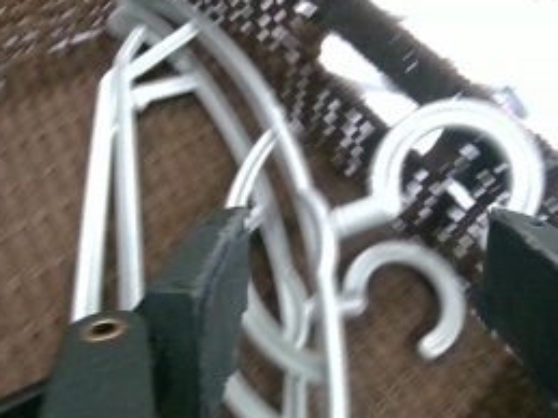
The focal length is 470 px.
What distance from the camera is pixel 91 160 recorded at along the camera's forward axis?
0.883ft

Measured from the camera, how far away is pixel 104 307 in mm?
238

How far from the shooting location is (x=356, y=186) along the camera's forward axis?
0.925ft

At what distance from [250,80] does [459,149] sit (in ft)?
0.452

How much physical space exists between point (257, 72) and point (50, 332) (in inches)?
7.23

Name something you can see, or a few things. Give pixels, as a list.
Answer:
- pale stacked hangers (300, 279)

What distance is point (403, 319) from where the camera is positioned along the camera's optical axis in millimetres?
247

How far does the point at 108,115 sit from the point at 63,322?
0.401ft

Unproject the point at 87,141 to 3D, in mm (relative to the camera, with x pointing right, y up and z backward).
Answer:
(-110, 39, -283)

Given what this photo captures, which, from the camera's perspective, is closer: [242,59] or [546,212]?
[546,212]

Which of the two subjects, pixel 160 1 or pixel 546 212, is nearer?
pixel 546 212

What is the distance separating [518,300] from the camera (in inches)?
3.23

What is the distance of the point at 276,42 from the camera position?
27.3 centimetres

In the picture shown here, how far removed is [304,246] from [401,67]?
10.8 cm

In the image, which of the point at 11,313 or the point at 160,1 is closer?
the point at 11,313

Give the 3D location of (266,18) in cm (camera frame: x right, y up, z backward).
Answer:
(-0.7, 10.9, -27.1)

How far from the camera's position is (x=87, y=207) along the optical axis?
10.01 inches

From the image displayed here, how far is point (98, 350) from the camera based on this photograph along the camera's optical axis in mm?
67
